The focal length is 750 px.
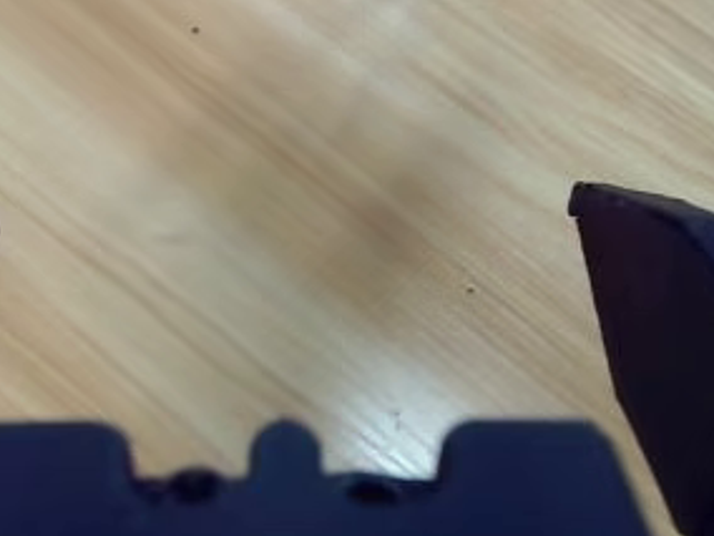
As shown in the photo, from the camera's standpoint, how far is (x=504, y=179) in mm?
317

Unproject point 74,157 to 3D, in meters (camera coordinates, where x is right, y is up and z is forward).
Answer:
(-0.121, 0.047, 0.308)

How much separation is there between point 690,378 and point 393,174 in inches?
9.02

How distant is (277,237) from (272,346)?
45 mm

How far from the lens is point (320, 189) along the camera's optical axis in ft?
1.025

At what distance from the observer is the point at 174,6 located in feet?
1.042

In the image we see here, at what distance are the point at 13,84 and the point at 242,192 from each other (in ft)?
0.366

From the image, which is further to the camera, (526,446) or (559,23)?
(559,23)

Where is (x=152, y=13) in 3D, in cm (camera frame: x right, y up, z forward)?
(-8.9, 11.1, 31.6)

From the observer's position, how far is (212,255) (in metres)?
0.307

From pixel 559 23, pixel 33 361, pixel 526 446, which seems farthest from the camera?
pixel 559 23

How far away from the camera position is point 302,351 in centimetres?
30.5

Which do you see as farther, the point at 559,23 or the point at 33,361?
the point at 559,23

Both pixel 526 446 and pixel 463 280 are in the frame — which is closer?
pixel 526 446

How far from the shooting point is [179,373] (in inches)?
11.85

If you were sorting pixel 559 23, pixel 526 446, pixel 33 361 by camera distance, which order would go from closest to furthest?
pixel 526 446 → pixel 33 361 → pixel 559 23

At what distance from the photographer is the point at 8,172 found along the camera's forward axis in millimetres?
306

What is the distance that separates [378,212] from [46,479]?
0.265 metres

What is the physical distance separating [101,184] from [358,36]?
0.127m

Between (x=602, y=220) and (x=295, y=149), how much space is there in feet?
0.697

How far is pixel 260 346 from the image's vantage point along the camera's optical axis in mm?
304

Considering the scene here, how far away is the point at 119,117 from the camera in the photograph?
0.311 m

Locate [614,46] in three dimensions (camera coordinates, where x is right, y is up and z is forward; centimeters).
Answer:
(10.8, 9.4, 32.6)
